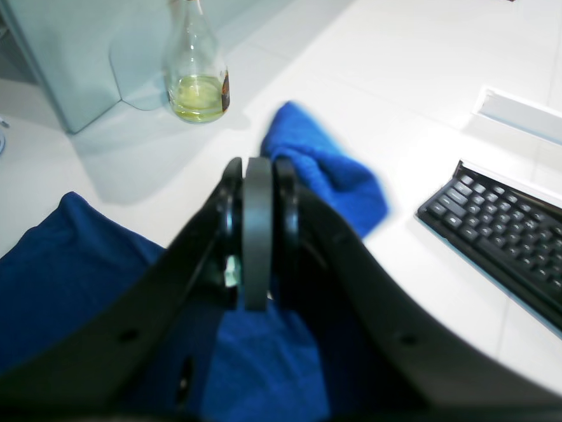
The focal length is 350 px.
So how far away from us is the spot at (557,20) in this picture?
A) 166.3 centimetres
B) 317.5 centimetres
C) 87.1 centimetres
C)
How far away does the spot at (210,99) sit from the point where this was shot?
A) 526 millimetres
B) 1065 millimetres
A)
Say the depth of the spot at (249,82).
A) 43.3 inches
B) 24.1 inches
B)
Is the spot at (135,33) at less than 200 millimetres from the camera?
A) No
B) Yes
A)
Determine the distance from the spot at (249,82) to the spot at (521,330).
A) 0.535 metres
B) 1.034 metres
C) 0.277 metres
A)
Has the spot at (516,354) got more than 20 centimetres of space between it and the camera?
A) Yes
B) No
A)
